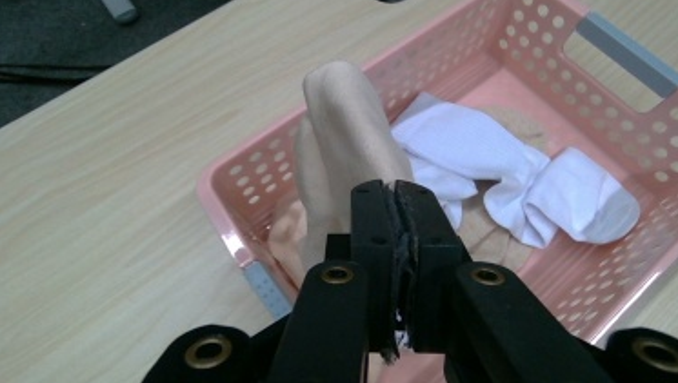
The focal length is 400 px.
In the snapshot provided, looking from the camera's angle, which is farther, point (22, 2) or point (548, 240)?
point (22, 2)

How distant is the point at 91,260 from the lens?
1.005 feet

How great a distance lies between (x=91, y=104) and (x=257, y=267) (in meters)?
0.259

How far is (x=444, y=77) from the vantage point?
34.9cm

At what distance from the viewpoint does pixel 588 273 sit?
27.6cm

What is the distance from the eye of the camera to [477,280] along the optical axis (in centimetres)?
7.1

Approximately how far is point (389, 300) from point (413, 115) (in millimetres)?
259

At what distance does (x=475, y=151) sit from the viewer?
301mm

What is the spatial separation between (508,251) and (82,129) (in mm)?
367

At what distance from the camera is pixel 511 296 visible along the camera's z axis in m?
0.066

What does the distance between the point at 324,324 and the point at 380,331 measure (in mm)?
26

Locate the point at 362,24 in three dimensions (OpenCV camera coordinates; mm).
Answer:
(24, -165, 389)

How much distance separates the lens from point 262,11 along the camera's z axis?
1.307ft

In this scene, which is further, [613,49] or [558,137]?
[558,137]

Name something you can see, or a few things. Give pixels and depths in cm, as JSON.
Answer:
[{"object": "beige sock", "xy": [348, 131], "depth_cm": 15.0}, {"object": "grey handle", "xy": [628, 53], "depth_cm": 26.8}, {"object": "white sock", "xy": [515, 182], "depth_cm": 27.7}]

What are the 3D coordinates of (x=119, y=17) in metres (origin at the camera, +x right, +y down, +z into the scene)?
(-0.654, -0.520, 1.198)

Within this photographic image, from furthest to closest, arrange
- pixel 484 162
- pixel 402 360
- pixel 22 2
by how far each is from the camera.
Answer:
pixel 22 2 > pixel 484 162 > pixel 402 360

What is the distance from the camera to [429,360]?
0.880ft
